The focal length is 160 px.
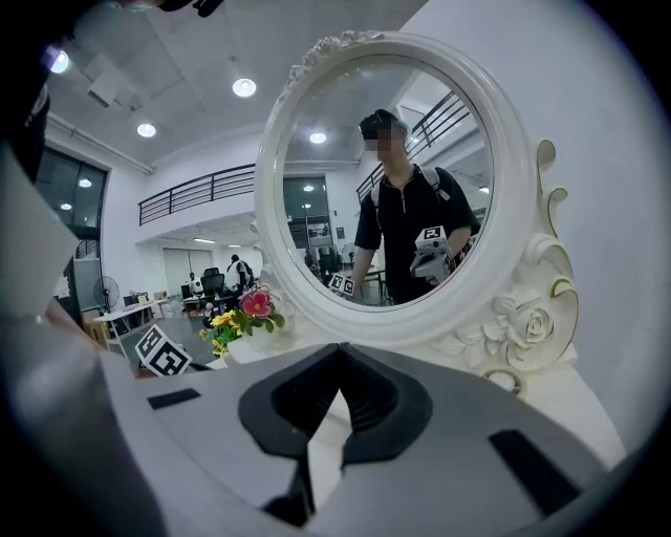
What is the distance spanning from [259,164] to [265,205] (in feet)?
0.414

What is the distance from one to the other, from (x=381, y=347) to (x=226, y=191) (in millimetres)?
4558

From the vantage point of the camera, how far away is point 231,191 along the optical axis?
10.584ft

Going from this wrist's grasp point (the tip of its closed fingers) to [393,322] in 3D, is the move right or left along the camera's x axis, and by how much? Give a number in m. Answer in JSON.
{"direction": "right", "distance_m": 0.089}

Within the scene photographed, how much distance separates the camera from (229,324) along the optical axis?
0.413m

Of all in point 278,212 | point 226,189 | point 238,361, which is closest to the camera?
point 238,361

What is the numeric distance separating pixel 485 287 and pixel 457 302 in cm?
4.0

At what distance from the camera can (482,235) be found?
16.5 cm

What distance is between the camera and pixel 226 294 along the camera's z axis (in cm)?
193.9

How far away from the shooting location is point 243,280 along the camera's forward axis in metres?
2.035

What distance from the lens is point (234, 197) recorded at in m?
3.246

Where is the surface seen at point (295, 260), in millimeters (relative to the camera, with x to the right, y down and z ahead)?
(-103, -15, 363)

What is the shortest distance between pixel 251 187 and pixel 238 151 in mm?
1248

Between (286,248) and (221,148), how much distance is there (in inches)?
205.39

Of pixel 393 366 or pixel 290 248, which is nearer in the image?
pixel 393 366

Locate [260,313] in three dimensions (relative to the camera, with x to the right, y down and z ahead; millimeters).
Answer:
(-167, 98, 311)

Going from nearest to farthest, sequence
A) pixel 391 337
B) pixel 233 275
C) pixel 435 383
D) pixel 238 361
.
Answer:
pixel 435 383
pixel 391 337
pixel 238 361
pixel 233 275

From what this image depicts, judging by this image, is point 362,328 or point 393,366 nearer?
point 393,366

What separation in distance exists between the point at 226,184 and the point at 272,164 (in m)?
4.245

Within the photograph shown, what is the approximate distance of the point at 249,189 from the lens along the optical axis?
3.297 meters

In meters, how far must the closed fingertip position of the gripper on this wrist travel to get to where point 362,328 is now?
0.159

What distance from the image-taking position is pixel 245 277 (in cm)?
208.7

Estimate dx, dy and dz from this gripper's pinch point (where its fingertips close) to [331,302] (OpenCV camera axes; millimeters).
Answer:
(-7, 17, 203)

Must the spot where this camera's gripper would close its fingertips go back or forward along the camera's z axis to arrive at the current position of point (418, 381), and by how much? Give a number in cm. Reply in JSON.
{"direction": "back", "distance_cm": 5.1}

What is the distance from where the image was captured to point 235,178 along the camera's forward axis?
10.574 feet

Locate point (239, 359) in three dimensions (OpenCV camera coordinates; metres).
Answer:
(-0.231, 0.214, 0.302)

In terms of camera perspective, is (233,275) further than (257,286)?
Yes
